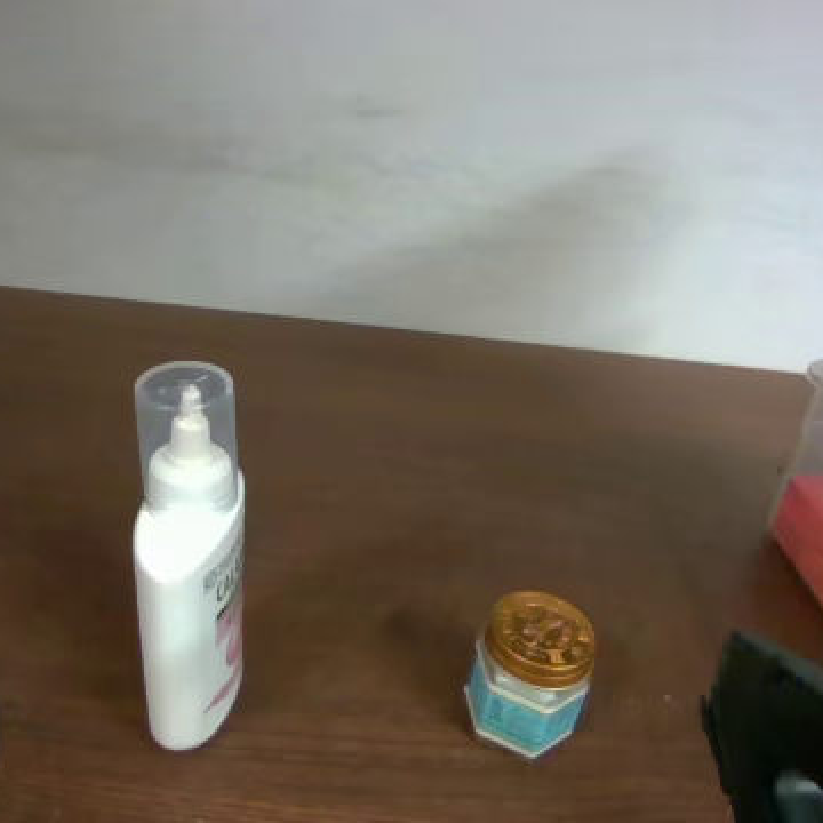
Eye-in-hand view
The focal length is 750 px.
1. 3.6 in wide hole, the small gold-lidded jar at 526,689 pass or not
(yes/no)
Yes
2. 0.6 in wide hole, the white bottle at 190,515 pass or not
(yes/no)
No
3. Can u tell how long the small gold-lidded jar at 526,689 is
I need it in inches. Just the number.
2.4
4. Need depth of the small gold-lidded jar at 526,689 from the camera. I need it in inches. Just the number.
10.4
